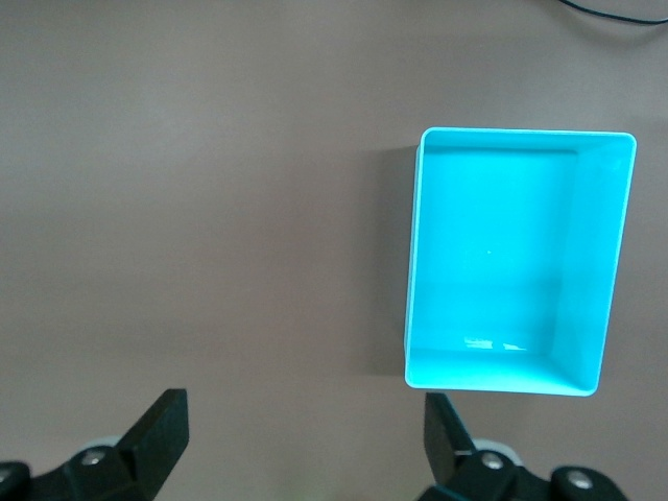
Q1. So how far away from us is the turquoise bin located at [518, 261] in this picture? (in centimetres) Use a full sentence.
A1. The turquoise bin located at [518, 261] lies at roughly 58.0 centimetres from the camera.

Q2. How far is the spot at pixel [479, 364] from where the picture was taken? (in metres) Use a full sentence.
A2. From where the picture was taken, the spot at pixel [479, 364] is about 0.571 metres away.

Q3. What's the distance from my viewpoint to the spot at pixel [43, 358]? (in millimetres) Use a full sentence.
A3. From the viewpoint of this photo, the spot at pixel [43, 358] is 642 millimetres away.

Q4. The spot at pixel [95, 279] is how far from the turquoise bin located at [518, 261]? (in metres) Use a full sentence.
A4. The 3D distance between the turquoise bin located at [518, 261] and the spot at pixel [95, 279] comes to 0.632 metres.

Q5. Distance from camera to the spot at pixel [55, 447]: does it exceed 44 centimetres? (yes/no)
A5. Yes.

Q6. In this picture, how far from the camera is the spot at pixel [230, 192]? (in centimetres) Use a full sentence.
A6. The distance from the camera to the spot at pixel [230, 192] is 57.9 centimetres.

